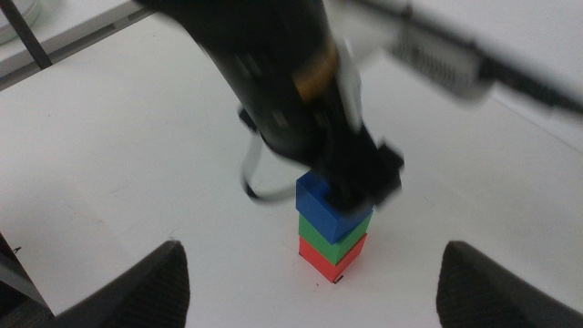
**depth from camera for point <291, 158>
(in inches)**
about 10.0 inches

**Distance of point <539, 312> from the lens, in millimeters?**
about 79 millimeters

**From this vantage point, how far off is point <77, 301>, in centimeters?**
about 43.6 centimeters

